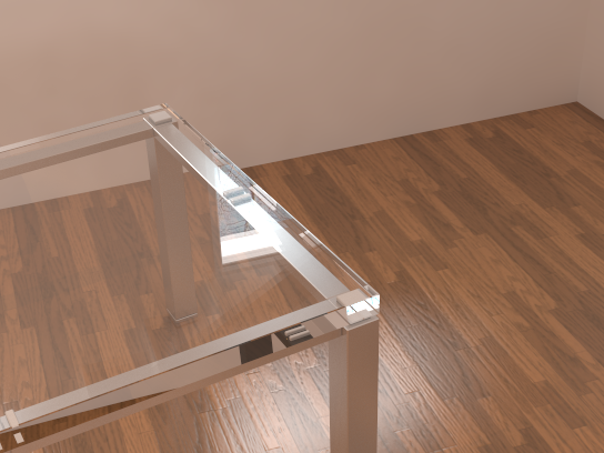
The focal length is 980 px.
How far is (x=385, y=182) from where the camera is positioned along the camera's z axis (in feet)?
12.7

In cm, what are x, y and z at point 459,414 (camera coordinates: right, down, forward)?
(43, 52, 278)

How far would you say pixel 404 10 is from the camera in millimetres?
3917

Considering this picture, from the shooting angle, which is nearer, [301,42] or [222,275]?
[222,275]

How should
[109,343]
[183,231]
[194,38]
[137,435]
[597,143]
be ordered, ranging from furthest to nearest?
[597,143]
[194,38]
[137,435]
[183,231]
[109,343]

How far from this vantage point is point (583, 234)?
11.6 ft

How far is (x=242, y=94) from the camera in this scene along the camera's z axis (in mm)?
3852

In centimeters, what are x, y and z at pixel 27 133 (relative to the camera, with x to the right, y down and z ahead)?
(-103, -35, 362)

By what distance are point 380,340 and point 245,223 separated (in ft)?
3.18

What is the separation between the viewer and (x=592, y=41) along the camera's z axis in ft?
13.9

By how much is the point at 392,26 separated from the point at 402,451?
1.88 meters

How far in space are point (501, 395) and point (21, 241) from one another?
4.69 ft

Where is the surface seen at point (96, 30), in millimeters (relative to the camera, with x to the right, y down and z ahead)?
(-746, -711, 3514)

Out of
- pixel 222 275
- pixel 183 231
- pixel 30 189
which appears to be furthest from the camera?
pixel 30 189

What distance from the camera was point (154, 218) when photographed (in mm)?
2265

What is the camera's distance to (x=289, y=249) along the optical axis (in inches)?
84.3

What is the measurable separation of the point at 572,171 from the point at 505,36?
646 mm

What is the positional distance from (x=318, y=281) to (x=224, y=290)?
0.19 meters

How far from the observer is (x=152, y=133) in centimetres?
264

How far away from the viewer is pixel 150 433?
2725 millimetres

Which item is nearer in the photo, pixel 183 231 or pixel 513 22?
pixel 183 231

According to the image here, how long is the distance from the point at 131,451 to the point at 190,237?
0.79 metres

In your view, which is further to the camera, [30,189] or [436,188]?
[436,188]
